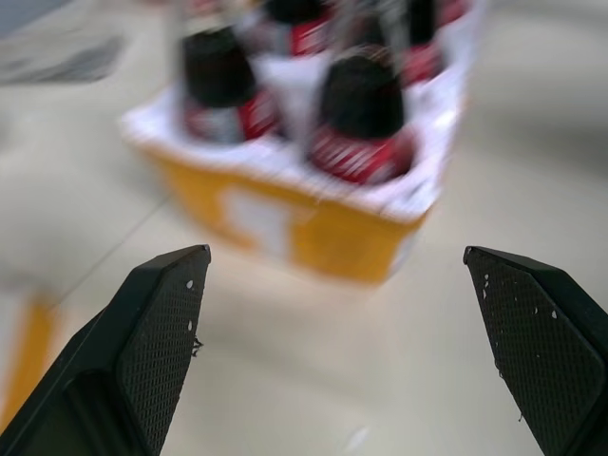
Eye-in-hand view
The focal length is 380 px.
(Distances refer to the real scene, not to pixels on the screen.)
### How far apart, point to point, are the point at (x=541, y=313) and the point at (x=287, y=37)?
Somewhere around 24.0 cm.

### Tell me which of the point at (x=334, y=144) and the point at (x=187, y=290) sits nearer to the lens.
the point at (x=187, y=290)

### Is the point at (x=519, y=366) less than 10 cm away from where the picture was taken?
yep

### How far away from the viewer does the point at (x=541, y=313) sit?
Estimated at 7.1 cm.

### Give the depth of the point at (x=167, y=284) relative to the camera.
It's about 7.5 cm away.

